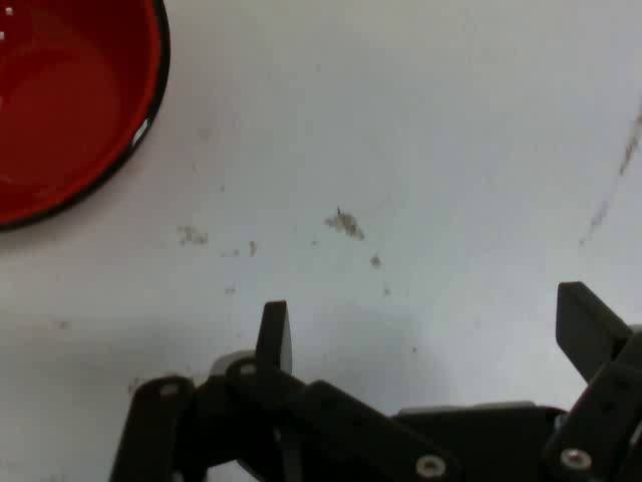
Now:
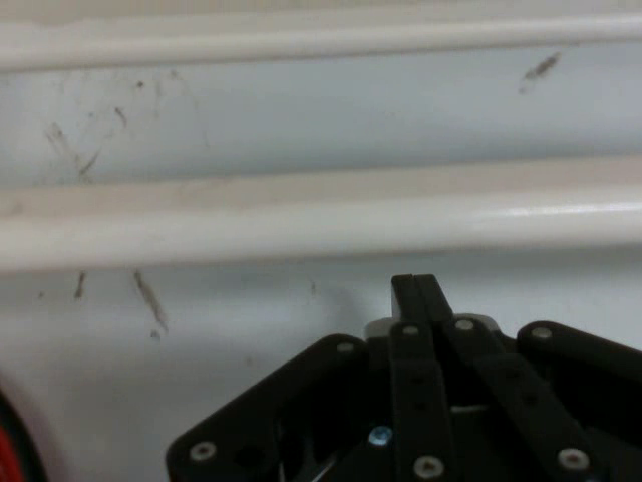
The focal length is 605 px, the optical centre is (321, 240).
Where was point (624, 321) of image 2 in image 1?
out of view
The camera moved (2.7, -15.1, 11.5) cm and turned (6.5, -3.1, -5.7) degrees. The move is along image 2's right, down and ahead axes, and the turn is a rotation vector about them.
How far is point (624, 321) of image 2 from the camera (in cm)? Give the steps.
Same point in image 1: out of view, so can't triangulate
Depth by eye ≈ 22.7 cm
